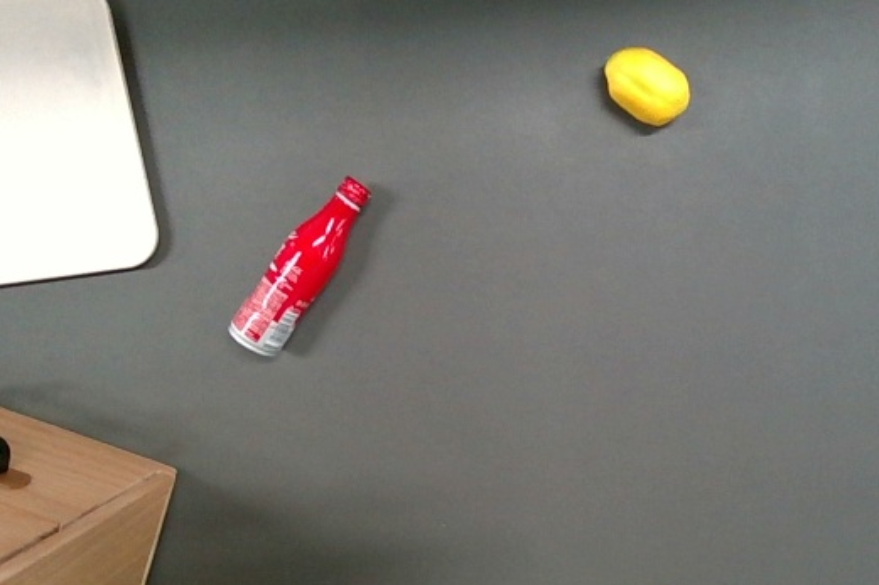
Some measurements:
Width of the bottle please. Reply in plain English. -> About 2.0 in.
Longest dimension, the bottle vs the yellow lemon: which is greater? Reply in plain English. -> The bottle comes out bigger.
Let me know the depth of the yellow lemon. Reply in plain English. -> It's 22.5 in away.
